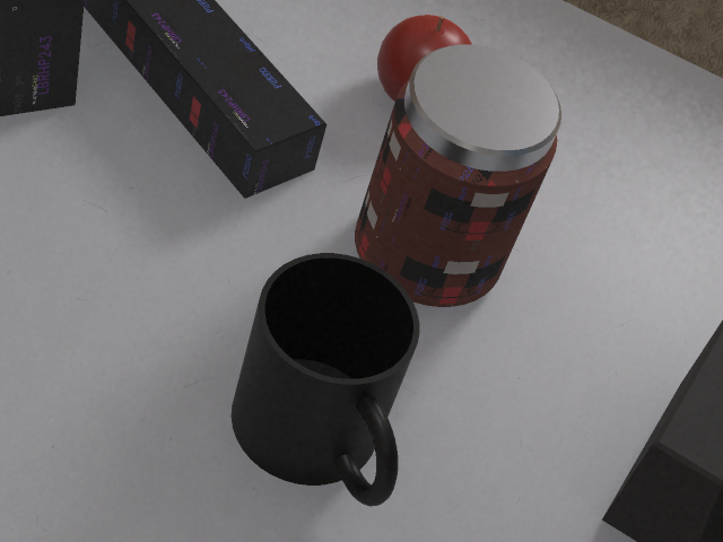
Question: depth of the surface at (673, 114) relative to the surface at (427, 274), how much more
In inches, please. Just the number.
Answer: 6.8

Question: Report the depth value at the jar located at (458, 173). In inches, please. Just the number.
Answer: 29.0

Question: Identify whichever of the surface at (670, 459) and the surface at (133, 169) lies farther from the camera.
Answer: surface at (133, 169)

Question: What depth would a depth sensor at the camera report for the surface at (643, 494) in inches? Just the number.
Answer: 28.5

